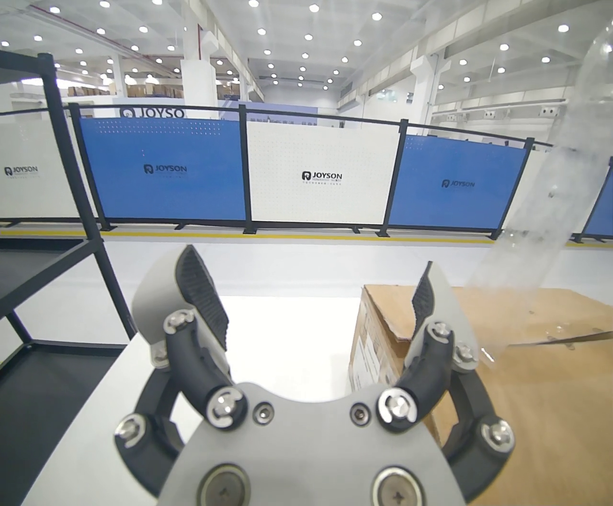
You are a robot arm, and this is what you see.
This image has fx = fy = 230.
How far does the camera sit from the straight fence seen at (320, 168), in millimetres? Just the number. 2213
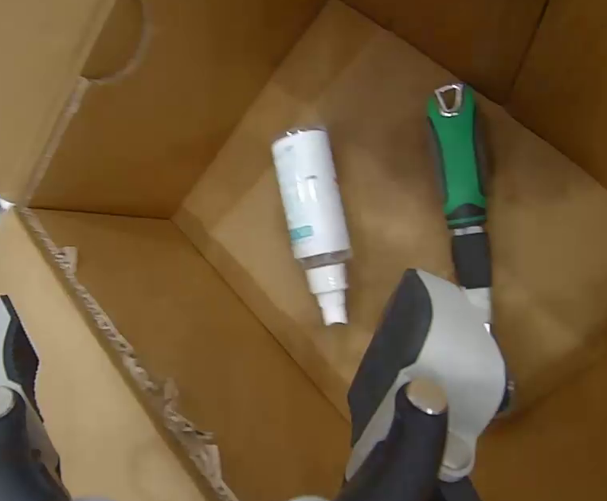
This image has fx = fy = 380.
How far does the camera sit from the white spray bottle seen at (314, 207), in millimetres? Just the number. 268
